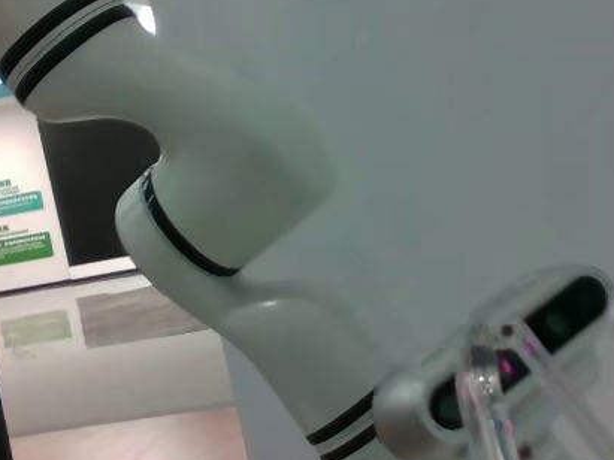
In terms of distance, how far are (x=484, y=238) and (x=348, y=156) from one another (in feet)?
0.433

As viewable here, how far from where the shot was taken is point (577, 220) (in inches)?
28.23

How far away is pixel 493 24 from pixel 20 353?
4.633 meters

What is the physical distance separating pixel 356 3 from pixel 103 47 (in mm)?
367

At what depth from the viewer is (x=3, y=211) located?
504.0 centimetres

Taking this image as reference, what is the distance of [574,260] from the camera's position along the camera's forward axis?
2.367 feet

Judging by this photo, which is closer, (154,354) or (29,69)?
(29,69)

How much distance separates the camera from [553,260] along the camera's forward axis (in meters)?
0.726

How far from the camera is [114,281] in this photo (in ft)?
17.161

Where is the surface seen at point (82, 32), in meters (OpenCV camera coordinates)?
(-0.101, -0.089, 0.410)

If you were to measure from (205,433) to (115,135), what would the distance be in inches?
71.07

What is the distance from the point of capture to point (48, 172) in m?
4.944

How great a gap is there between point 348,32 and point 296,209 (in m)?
0.357

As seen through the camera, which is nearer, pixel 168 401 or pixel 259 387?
pixel 259 387

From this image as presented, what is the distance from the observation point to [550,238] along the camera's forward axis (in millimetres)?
724

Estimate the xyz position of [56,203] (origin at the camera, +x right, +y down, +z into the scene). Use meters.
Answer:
(-1.354, -0.143, 4.947)

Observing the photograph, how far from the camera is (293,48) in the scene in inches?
29.80

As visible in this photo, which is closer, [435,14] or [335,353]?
[335,353]

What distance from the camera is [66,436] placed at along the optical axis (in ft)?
13.742

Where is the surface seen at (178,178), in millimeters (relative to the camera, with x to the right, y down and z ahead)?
(-60, -24, 426)

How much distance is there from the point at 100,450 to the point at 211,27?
3.410 metres

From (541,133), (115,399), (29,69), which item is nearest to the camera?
(29,69)

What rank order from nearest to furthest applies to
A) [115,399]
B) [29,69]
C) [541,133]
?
[29,69]
[541,133]
[115,399]
